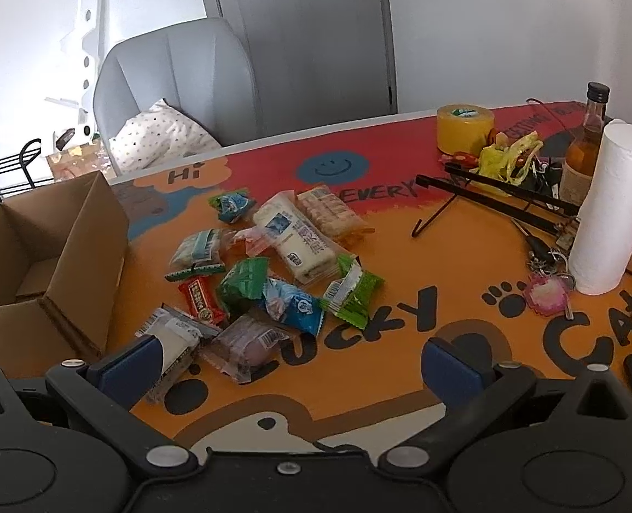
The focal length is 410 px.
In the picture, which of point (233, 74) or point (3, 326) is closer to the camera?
point (3, 326)

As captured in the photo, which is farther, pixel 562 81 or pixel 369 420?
pixel 562 81

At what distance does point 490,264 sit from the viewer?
0.361m

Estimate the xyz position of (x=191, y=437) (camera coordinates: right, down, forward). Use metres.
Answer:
(-0.089, 0.133, 0.267)

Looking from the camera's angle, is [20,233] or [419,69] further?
[419,69]

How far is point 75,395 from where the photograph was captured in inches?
2.73

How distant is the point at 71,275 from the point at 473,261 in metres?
0.357

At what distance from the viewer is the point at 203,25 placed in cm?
98.2

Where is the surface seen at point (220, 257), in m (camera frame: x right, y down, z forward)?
(-0.093, 0.002, 0.394)

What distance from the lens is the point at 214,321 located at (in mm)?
335

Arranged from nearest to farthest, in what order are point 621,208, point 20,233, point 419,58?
point 621,208 < point 20,233 < point 419,58

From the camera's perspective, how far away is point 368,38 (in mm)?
1836

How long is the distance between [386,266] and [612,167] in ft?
0.725

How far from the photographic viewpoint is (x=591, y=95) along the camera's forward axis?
32.2 centimetres

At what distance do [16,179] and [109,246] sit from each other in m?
2.287

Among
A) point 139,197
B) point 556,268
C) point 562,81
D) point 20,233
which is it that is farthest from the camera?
point 562,81

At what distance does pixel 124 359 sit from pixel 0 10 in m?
2.354

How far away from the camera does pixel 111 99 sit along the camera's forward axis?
3.204 ft

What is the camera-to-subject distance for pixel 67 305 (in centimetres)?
27.7

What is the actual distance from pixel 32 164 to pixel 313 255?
2049 millimetres

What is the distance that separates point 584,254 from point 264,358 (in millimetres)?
284

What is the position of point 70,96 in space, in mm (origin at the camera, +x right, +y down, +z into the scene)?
(-1207, -789, 1643)

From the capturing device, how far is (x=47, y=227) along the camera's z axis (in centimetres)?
42.0
